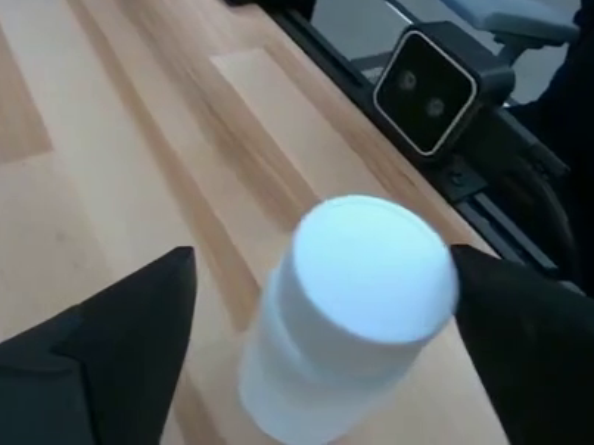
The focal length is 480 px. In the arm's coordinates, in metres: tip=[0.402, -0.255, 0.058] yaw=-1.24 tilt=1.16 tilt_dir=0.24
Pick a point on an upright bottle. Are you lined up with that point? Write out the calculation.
Upright bottle: at (353, 313)
Spot straight below the gripper: (327, 267)
Offset right in the picture ≈ 0.001 m
Offset up in the picture ≈ -0.018 m
Picture right, in the arm's axes = (cos(yaw), sin(yaw)) = (cos(-1.24), sin(-1.24)) = (0.325, -0.946)
Picture up, in the arm's axes = (-sin(yaw), cos(yaw)) = (0.946, 0.325)
Move = offset right · picture right + offset up · picture up = 0.001 · (0.325, -0.946) + (-0.018) · (0.946, 0.325) = (-0.017, -0.007) m
Goal = tip + move = (0.402, -0.255) + (-0.017, -0.007) = (0.385, -0.262) m
Length of the move = √((-0.017)² + (-0.007)²) = 0.018 m
Lined up (within 0.02 m)? 0.018 < 0.02, so yes
